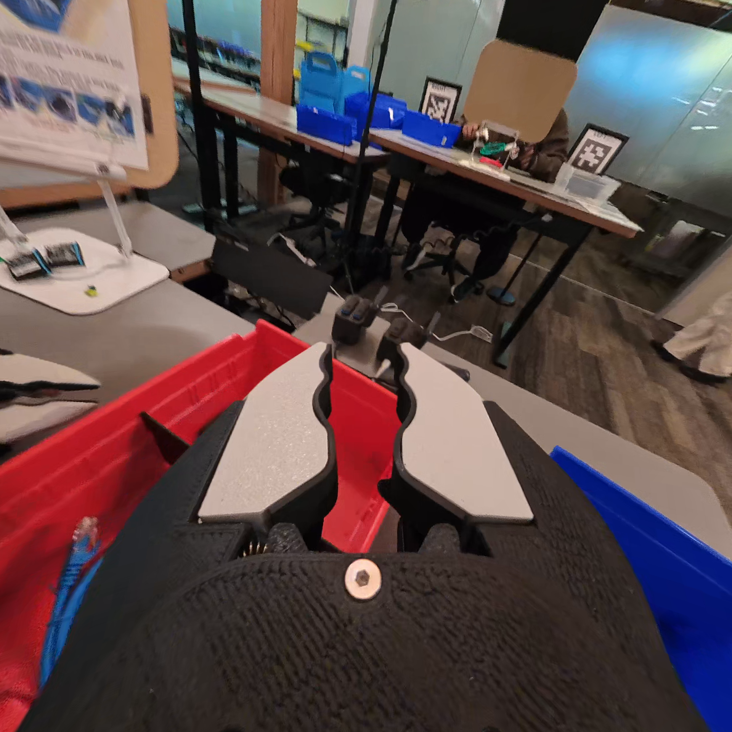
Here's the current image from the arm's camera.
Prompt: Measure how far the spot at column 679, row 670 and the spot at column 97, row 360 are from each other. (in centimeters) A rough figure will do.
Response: 69 centimeters.

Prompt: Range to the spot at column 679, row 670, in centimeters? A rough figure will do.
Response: 29 centimeters.

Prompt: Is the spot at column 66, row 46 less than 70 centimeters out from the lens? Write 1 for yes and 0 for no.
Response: 1

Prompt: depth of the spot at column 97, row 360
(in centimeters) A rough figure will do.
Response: 37 centimeters.

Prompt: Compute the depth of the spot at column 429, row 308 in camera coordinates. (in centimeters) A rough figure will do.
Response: 214 centimeters.

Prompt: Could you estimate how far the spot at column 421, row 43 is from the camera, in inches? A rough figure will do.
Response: 110 inches.

